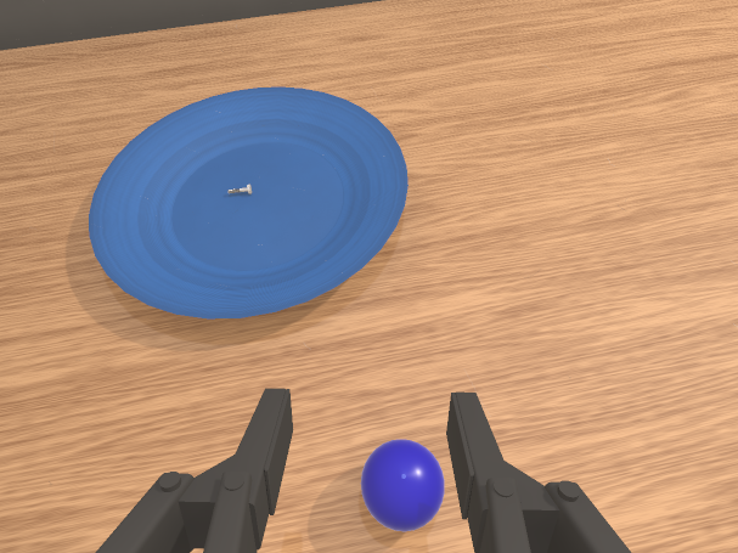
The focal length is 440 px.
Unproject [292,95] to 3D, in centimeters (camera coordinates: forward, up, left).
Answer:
(37.8, 15.7, 6.6)

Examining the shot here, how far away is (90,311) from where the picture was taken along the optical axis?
291 mm

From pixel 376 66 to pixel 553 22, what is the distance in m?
0.205

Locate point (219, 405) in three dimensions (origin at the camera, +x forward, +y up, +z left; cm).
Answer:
(25.3, -7.5, 8.7)

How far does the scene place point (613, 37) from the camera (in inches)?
17.82

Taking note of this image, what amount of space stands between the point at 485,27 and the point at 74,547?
21.57 inches

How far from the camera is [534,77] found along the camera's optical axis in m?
0.419

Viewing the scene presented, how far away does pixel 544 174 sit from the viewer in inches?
13.67

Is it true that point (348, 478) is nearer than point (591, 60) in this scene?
Yes

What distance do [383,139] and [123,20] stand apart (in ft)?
1.166

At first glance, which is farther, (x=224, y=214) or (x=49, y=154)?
(x=49, y=154)

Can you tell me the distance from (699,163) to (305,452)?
1.206ft

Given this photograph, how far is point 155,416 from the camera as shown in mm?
251

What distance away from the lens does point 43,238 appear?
0.327m

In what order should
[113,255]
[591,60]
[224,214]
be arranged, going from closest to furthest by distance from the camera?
[113,255]
[224,214]
[591,60]

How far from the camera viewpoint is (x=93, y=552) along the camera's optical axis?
0.706ft

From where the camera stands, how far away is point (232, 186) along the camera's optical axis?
0.345 m
